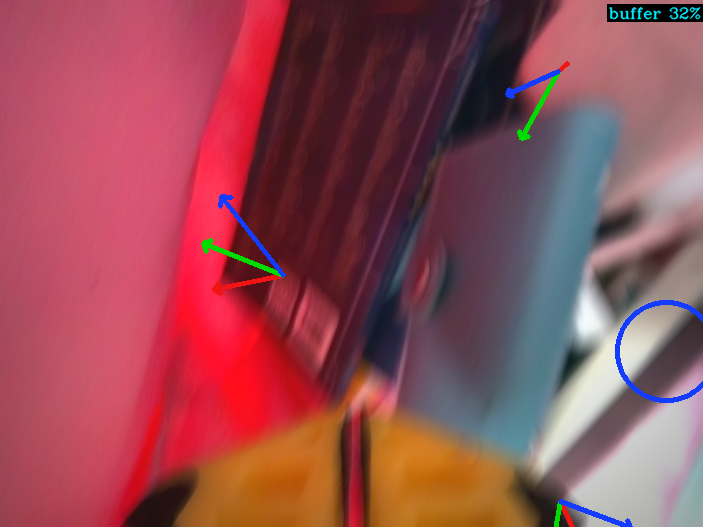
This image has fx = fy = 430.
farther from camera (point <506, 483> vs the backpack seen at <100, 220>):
the backpack seen at <100, 220>
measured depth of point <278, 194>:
251 mm
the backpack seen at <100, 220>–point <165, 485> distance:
242 mm
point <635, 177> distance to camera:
121 mm
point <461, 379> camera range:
124 mm
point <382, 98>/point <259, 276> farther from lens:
point <259, 276>
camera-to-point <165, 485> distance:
62 mm
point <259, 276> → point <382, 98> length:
128 mm
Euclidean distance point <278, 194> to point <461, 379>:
164 mm
